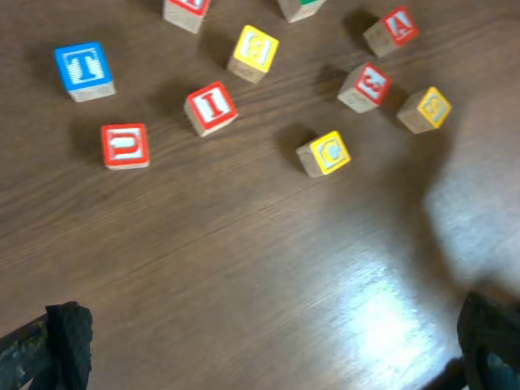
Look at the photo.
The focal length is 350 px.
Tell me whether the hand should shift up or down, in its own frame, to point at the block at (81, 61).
up
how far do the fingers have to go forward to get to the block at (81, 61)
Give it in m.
roughly 0.194 meters
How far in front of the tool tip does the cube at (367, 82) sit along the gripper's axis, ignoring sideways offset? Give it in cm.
roughly 26.0 centimeters
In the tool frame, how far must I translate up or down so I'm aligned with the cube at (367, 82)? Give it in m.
0.024 meters up
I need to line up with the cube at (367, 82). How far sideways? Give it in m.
0.094 meters right
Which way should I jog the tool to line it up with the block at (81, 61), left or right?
left
